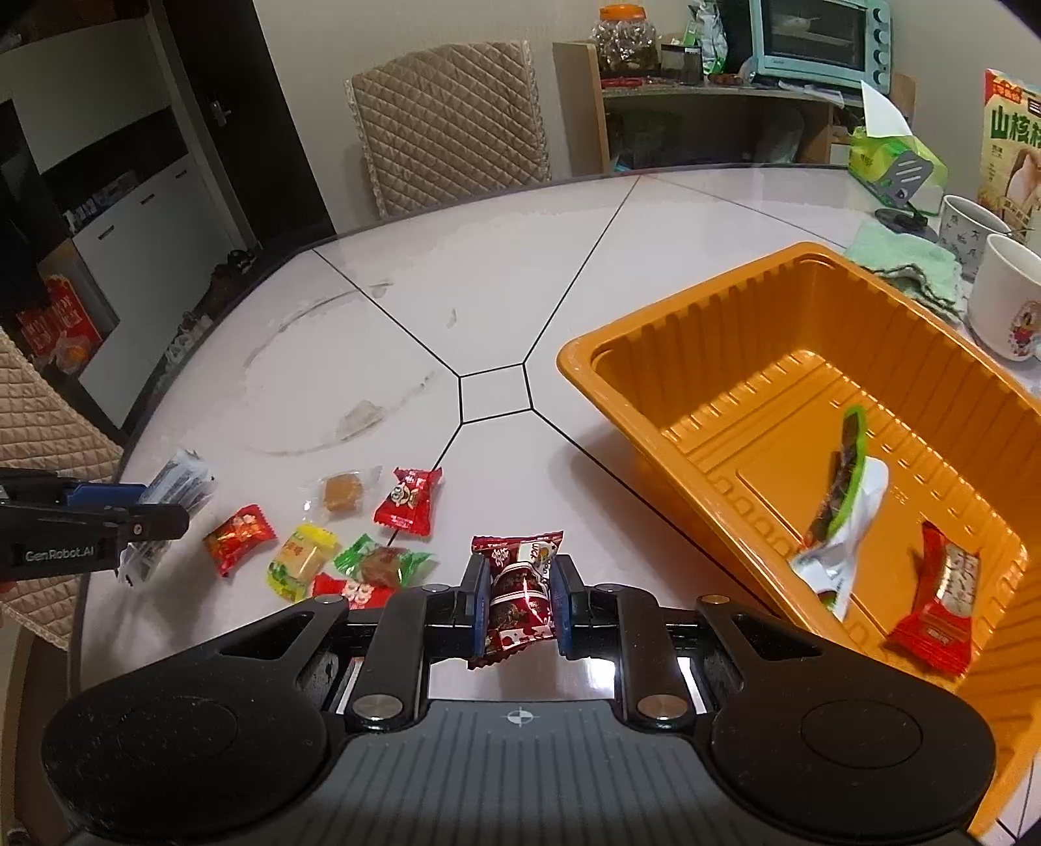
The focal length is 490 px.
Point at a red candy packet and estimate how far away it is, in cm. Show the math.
Location: (406, 506)
Opposite edges: (401, 529), (412, 469)
Apparent size = √((412 - 401)² + (529 - 469)²) = 61 px
Physical size ≈ 3.3 cm
Depth = focal length × physical size / apparent size = 490 × 3.3 / 61 = 26.5 cm
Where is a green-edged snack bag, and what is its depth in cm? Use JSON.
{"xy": [847, 471], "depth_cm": 19.4}
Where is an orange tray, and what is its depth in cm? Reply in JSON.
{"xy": [732, 380], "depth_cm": 27.5}
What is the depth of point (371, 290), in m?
0.445
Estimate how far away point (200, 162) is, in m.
2.096
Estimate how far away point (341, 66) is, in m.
0.938
